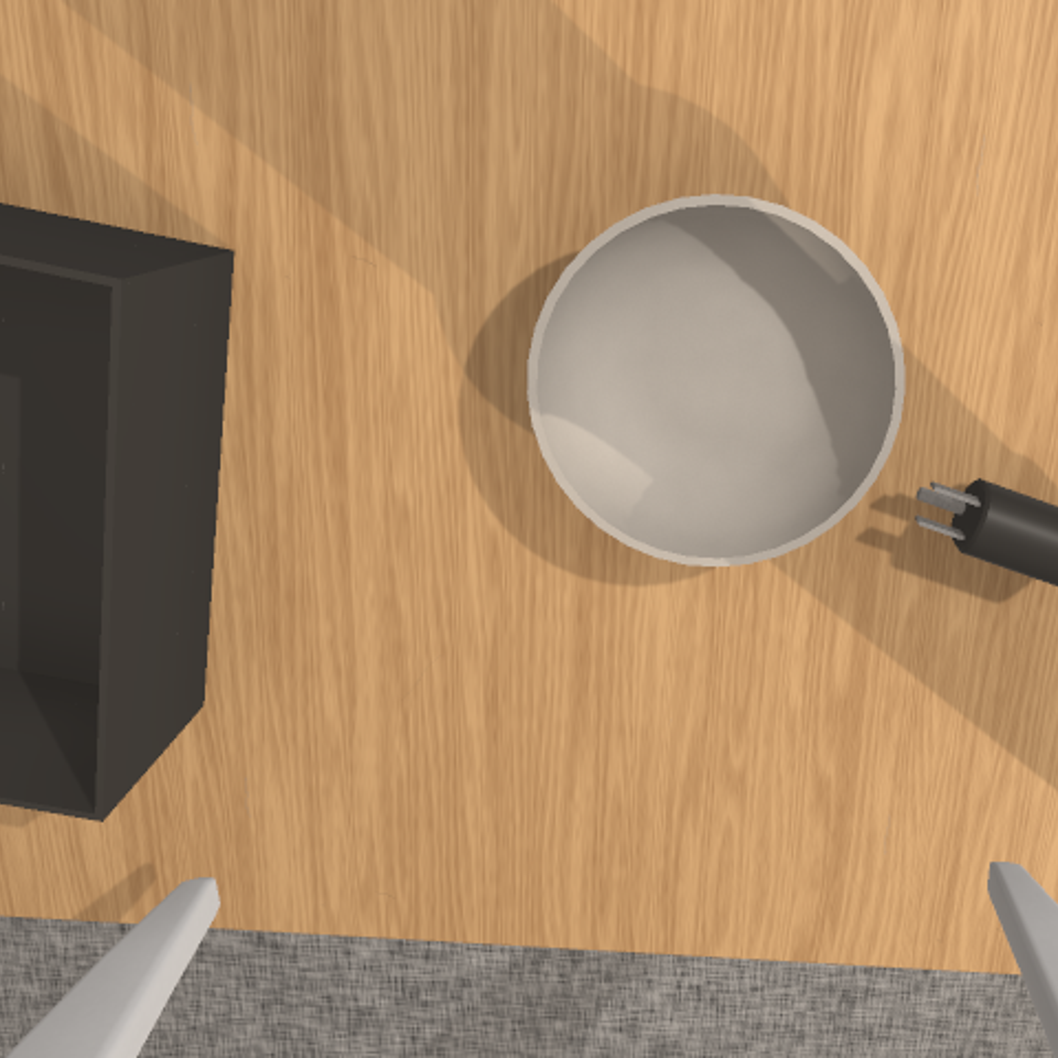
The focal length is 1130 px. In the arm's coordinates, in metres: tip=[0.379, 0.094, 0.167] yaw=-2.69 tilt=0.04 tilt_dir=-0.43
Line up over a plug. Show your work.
Plug: at (1017, 532)
Where the gripper would land: (666, 413)
Offset right in the picture ≈ 0.115 m
Offset up in the picture ≈ -0.035 m
Picture right, in the arm's axes = (cos(yaw), sin(yaw)) = (cos(-2.69), sin(-2.69)) = (-0.900, -0.436)
Picture up, in the arm's axes = (-sin(yaw), cos(yaw)) = (0.436, -0.900)
Move = offset right × picture right + offset up × picture up = 0.115 × (-0.900, -0.436) + (-0.035) × (0.436, -0.900) = (-0.119, -0.019) m
Goal = tip + move = (0.379, 0.094) + (-0.119, -0.019) = (0.260, 0.075) m
Distance to move = √((-0.119)² + (-0.019)²) = 0.121 m
Lined up before moving (within 0.02 m)? 0.121 ≥ 0.02, so no
